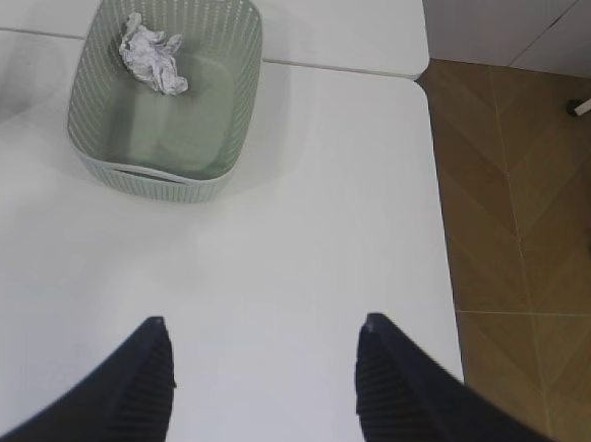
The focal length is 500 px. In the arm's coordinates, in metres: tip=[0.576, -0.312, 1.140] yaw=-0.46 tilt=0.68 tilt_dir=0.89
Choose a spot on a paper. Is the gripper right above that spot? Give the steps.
Paper: pixel (153, 53)
Spot straight below the gripper: (190, 342)
Error right in the image ≈ -0.043 m
Error up in the image ≈ 0.276 m
Image right, in the arm's axes = (cos(yaw), sin(yaw)) = (cos(-0.46), sin(-0.46)) = (0.896, -0.444)
Image up, in the arm's axes = (-sin(yaw), cos(yaw)) = (0.444, 0.896)
Move = error right × image right + error up × image up = -0.043 × (0.896, -0.444) + 0.276 × (0.444, 0.896) = (0.084, 0.266) m
Goal = tip + move = (0.576, -0.312) + (0.084, 0.266) = (0.660, -0.046) m
Distance to move = √(0.084² + 0.266²) = 0.279 m
Lined up (within 0.02 m)? 0.279 ≥ 0.02, so no
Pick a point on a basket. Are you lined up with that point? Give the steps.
Basket: pixel (104, 133)
Spot straight below the gripper: (190, 342)
Error right in the image ≈ -0.089 m
Error up in the image ≈ 0.204 m
Image right, in the arm's axes = (cos(yaw), sin(yaw)) = (cos(-0.46), sin(-0.46)) = (0.896, -0.444)
Image up, in the arm's axes = (-sin(yaw), cos(yaw)) = (0.444, 0.896)
Move = error right × image right + error up × image up = -0.089 × (0.896, -0.444) + 0.204 × (0.444, 0.896) = (0.011, 0.222) m
Goal = tip + move = (0.576, -0.312) + (0.011, 0.222) = (0.587, -0.090) m
Distance to move = √(0.011² + 0.222²) = 0.222 m
Lined up (within 0.02 m)? 0.222 ≥ 0.02, so no
